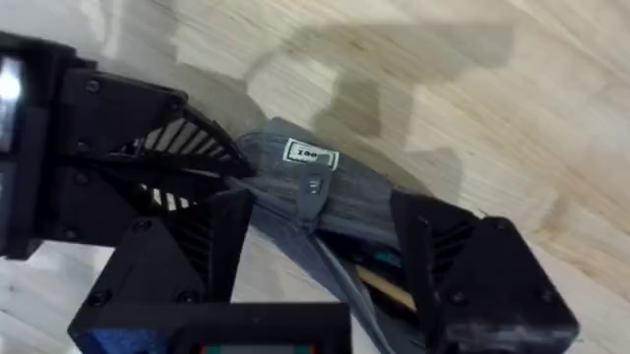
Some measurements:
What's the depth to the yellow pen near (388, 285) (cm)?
26.4 cm
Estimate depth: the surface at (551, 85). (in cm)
26.6 cm
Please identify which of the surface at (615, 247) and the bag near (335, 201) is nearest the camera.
The bag near (335, 201)
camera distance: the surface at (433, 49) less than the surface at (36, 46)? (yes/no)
No
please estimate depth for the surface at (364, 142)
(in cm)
28.3 cm
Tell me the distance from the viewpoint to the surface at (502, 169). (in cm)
28.3 cm
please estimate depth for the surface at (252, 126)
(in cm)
28.5 cm
